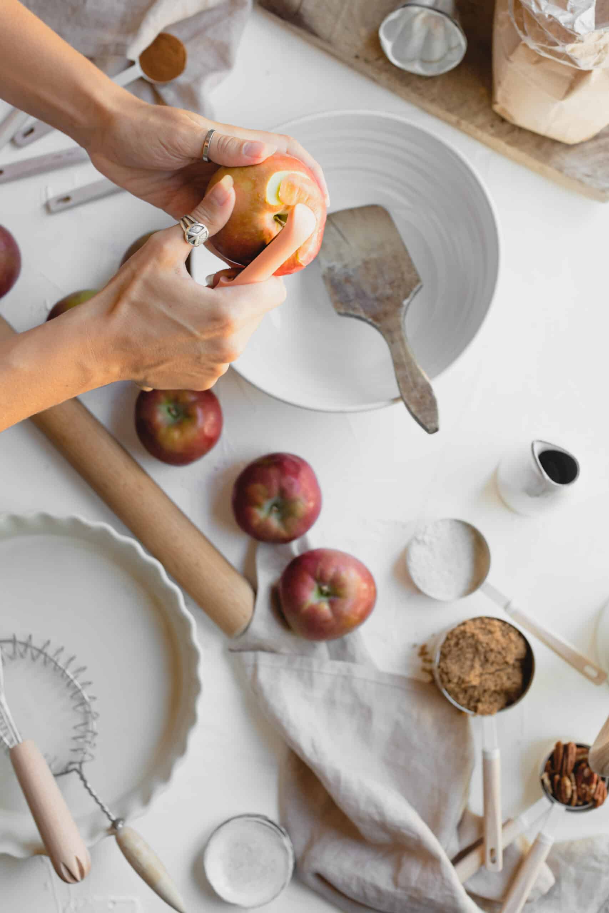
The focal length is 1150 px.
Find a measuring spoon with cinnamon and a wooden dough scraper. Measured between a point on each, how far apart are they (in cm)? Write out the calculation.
Measuring spoon with cinnamon: at (144, 67), depth: about 94.9 cm
Wooden dough scraper: at (378, 292), depth: about 90.7 cm
Offset across the image: about 27.0 cm
Depth offset = 94.9 - 90.7 = 4.2 cm
Total distance = sqrt(offset across the image^2 + depth offset^2) = sqrt(27.0^2 + 4.2^2) = 27.3 cm
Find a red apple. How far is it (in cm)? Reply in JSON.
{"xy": [268, 210], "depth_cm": 73.6}
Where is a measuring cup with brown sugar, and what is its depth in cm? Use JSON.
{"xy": [486, 692], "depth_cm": 90.1}
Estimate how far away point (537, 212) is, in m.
0.96
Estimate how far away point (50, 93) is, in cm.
77.4
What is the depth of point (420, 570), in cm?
93.2
